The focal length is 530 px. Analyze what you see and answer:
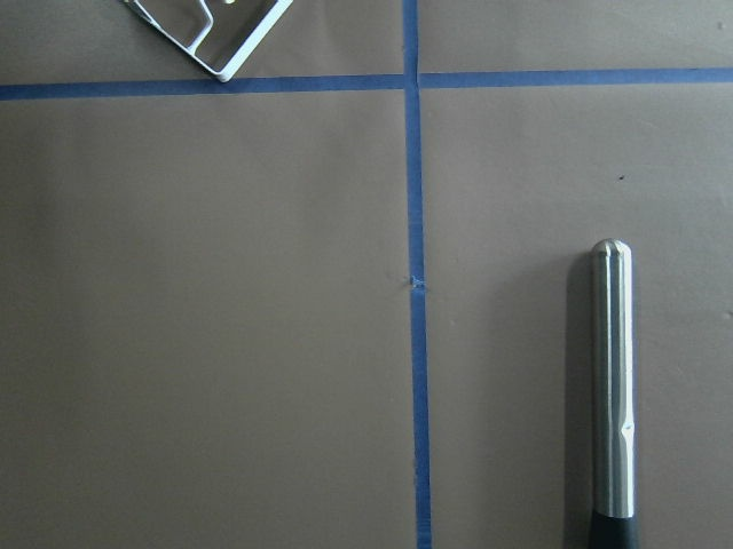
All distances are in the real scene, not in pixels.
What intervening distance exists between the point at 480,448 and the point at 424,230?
149mm

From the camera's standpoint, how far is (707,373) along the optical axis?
352mm

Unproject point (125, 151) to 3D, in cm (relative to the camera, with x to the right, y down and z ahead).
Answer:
(-15.9, -8.3, 35.1)

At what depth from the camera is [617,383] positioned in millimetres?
346

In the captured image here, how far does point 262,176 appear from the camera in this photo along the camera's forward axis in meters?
0.352

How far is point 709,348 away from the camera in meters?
0.352

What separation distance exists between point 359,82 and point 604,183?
175 millimetres

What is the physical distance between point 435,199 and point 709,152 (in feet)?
0.604

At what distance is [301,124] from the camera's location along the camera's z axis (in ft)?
1.154

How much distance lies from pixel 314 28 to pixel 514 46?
0.133 metres

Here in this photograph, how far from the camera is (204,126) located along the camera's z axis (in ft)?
1.153

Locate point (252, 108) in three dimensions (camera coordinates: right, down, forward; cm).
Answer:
(-7.6, -11.2, 35.2)

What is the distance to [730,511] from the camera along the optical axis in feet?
1.154

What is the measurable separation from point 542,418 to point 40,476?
1.095 feet

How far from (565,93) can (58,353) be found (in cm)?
37.6

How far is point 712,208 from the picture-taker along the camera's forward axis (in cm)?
35.1

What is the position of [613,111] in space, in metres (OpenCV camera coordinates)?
(0.163, -0.110, 0.352)

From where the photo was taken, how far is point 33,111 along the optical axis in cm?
35.0
